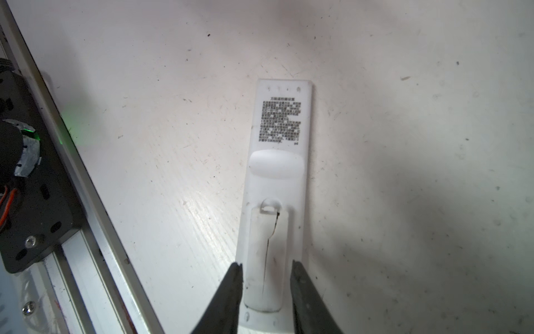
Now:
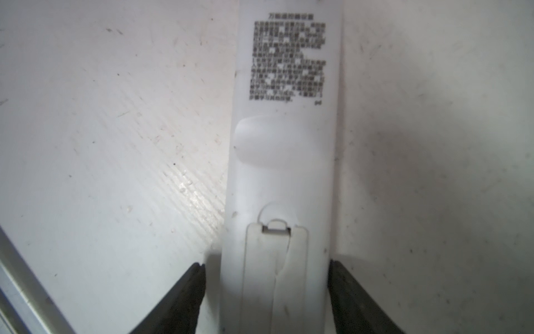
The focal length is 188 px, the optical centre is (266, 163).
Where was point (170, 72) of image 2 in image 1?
[216, 123]
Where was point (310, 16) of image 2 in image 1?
[293, 98]
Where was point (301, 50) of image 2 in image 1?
[287, 116]
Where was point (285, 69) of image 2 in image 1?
[278, 126]
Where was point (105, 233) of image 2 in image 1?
[168, 216]
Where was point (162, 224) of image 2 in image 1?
[202, 213]
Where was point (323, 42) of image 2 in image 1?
[299, 112]
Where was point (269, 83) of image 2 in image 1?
[269, 133]
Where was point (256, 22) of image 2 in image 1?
[264, 101]
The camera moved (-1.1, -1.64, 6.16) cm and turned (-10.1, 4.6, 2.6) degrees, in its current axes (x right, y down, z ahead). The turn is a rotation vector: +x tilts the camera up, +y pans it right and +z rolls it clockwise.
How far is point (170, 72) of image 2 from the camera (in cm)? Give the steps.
Match in image 1: (216, 123)
Lens distortion: small
With the camera's turn undone = (216, 123) rotated by (10.1, -4.6, -2.6) degrees = (193, 88)
Disparity in x = 193 − 170 = 23 px
Pixels from centre = 193 − 266 = -73 px
Depth = (focal length × move right − pixels from centre × move ahead) ÷ disparity = (188 × (-1.1) − (-73) × 6.16) ÷ 23 = (-206.8 − (-449.68)) ÷ 23 = 242.88 ÷ 23 = 10.6 cm
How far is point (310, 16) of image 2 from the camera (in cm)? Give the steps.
Match in image 1: (293, 98)
Lens distortion: small, but non-square pixels can throw off triangulation
Depth ≈ 8.3 cm
